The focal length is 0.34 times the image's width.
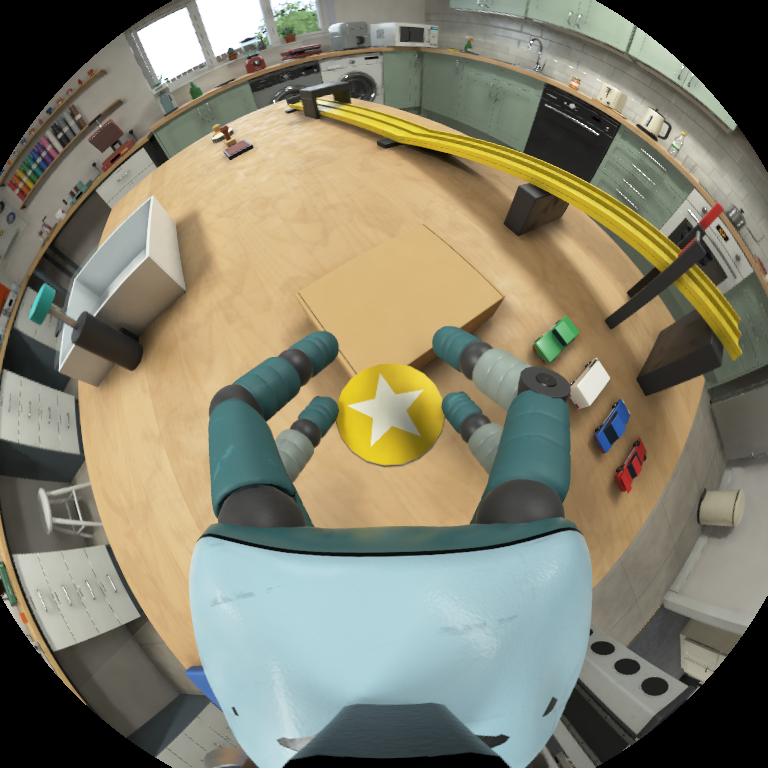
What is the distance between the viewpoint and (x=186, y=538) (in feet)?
0.669

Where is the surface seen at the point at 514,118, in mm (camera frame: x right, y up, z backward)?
(1031, 2099, -1132)

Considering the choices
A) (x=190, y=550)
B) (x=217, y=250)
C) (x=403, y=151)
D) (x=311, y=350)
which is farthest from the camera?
(x=403, y=151)

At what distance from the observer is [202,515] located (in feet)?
0.696

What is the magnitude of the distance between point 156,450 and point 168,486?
0.158ft

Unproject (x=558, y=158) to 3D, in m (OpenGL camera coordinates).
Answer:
(1.295, 1.674, -1.133)

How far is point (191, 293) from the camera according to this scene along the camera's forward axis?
28.9 cm

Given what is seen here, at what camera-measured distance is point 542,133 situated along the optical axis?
41.76 inches

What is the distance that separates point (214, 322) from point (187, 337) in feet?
0.152

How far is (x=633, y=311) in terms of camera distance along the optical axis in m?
0.204

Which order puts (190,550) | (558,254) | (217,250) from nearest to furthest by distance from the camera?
1. (190,550)
2. (558,254)
3. (217,250)

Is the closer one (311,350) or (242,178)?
(311,350)

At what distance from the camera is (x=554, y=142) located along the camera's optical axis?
3.439ft

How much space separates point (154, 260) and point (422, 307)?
335 millimetres

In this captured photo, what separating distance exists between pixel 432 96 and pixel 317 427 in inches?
125.84

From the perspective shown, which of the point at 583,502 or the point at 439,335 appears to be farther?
the point at 583,502

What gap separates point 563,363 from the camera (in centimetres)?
24.3

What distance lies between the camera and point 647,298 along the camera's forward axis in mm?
177

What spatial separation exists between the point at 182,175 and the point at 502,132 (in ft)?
7.736

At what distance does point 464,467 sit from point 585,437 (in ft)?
0.472

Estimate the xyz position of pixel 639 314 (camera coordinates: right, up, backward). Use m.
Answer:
(0.391, 0.106, -0.259)

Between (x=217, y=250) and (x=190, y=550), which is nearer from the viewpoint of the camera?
(x=190, y=550)

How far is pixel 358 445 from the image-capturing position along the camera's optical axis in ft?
0.422
